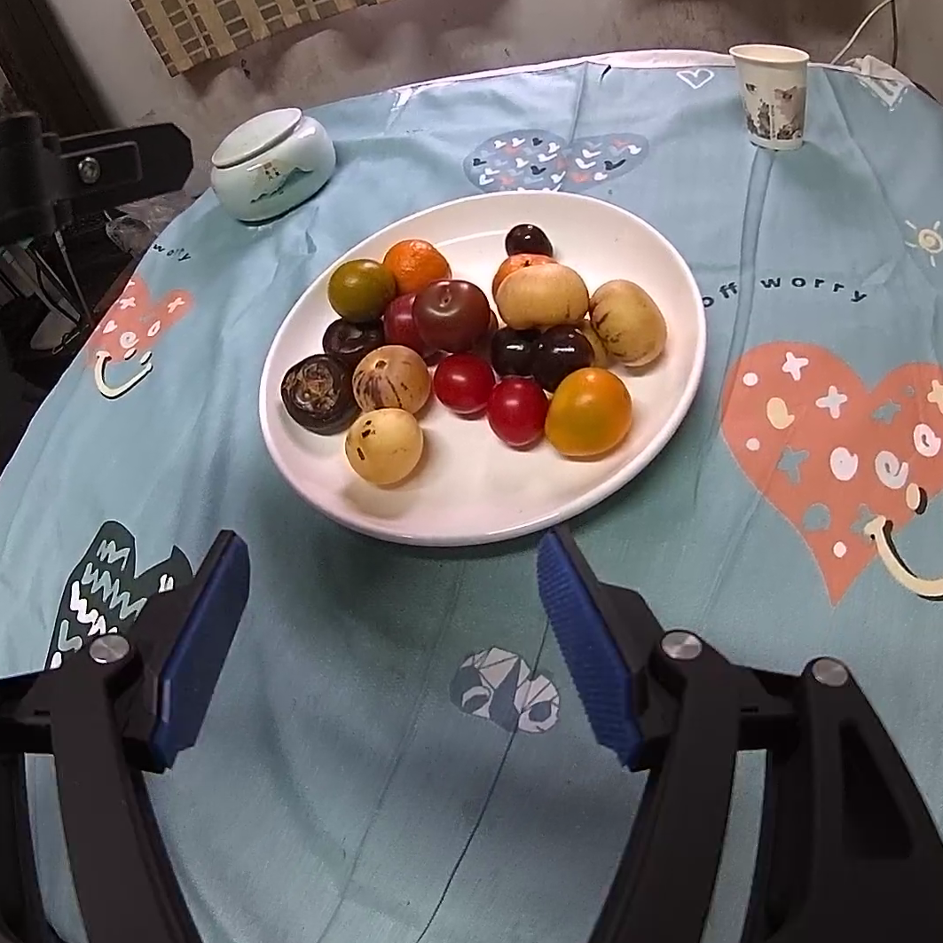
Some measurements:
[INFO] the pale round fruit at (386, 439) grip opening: 1.5 inches
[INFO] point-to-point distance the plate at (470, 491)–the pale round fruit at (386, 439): 1.9 inches
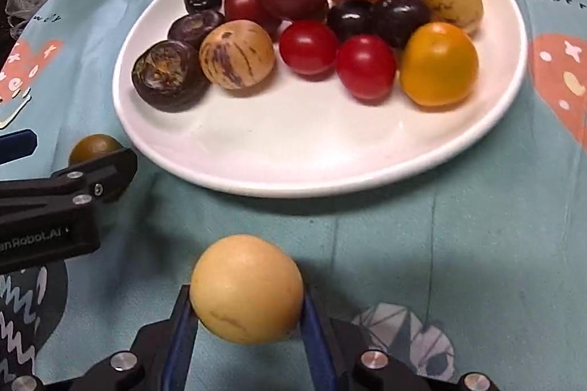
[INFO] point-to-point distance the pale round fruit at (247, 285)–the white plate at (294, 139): 3.7 inches
